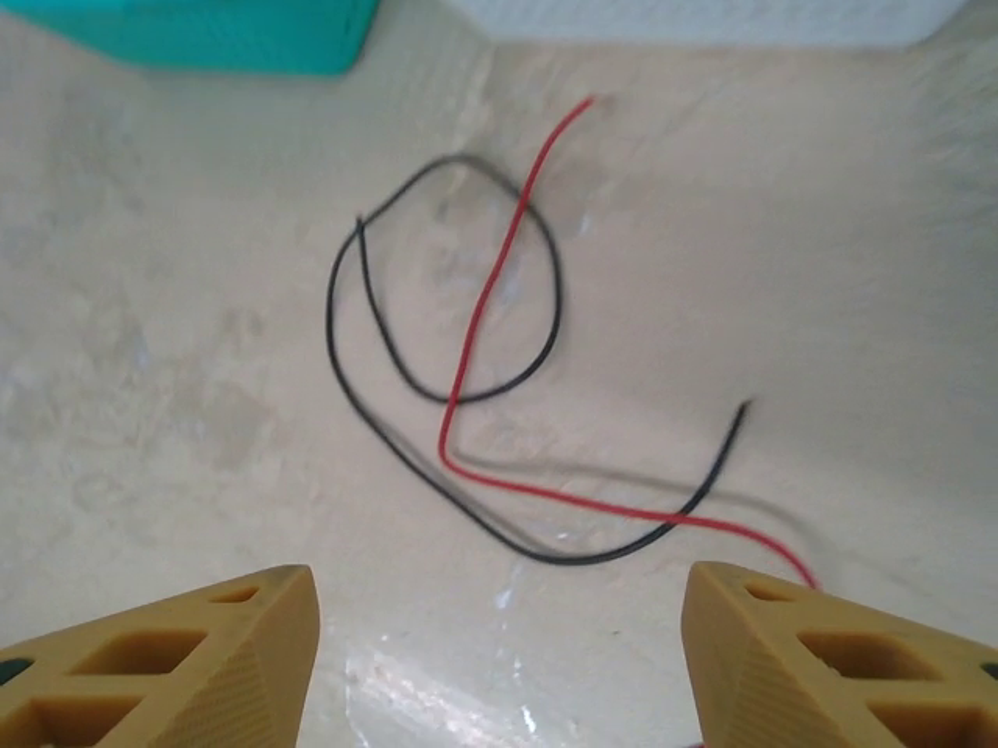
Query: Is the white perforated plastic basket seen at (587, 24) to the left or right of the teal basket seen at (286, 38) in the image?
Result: Right.
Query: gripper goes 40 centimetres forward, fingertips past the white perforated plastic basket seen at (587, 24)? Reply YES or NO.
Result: YES.
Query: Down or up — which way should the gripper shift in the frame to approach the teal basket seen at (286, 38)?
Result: Up.
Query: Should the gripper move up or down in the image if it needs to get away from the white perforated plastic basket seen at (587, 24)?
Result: Down.
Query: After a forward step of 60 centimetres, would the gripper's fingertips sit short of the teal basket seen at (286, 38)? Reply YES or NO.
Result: NO.
